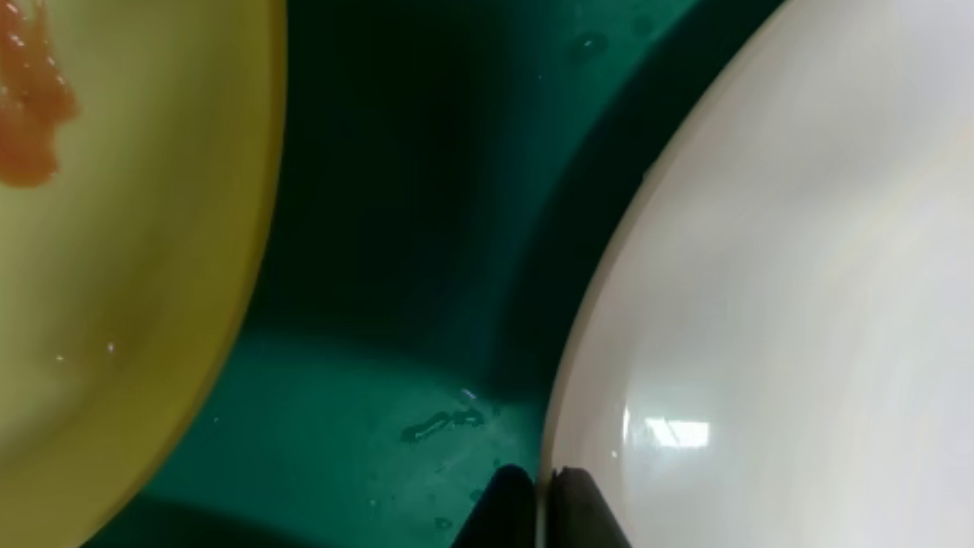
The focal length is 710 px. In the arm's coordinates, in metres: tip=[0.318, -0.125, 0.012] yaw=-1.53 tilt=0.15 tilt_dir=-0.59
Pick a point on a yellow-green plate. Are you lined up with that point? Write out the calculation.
Yellow-green plate: pixel (46, 302)
Spot straight below the gripper: (526, 427)
Offset right in the picture ~ -0.065 m
Offset up in the picture ~ 0.027 m
Picture right, in the arm's axes = (cos(yaw), sin(yaw)) = (cos(-1.53), sin(-1.53)) = (0.041, -0.999)
Picture up, in the arm's axes = (-sin(yaw), cos(yaw)) = (0.999, 0.041)
Move = offset right * picture right + offset up * picture up = -0.065 * (0.041, -0.999) + 0.027 * (0.999, 0.041) = (0.024, 0.066) m
Target = tip + move = (0.318, -0.125) + (0.024, 0.066) = (0.342, -0.059) m
Distance to move = sqrt(0.024**2 + 0.066**2) = 0.070 m
Lined up (within 0.02 m)? 0.070 >= 0.02, so no
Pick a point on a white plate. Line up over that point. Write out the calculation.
White plate: pixel (892, 414)
Spot straight below the gripper: (526, 427)
Offset right in the picture ~ 0.055 m
Offset up in the picture ~ 0.006 m
Picture right, in the arm's axes = (cos(yaw), sin(yaw)) = (cos(-1.53), sin(-1.53)) = (0.041, -0.999)
Picture up, in the arm's axes = (-sin(yaw), cos(yaw)) = (0.999, 0.041)
Move = offset right * picture right + offset up * picture up = 0.055 * (0.041, -0.999) + 0.006 * (0.999, 0.041) = (0.008, -0.055) m
Target = tip + move = (0.318, -0.125) + (0.008, -0.055) = (0.326, -0.180) m
Distance to move = sqrt(0.008**2 + (-0.055)**2) = 0.056 m
Lined up already (within 0.02 m)? 0.056 >= 0.02, so no
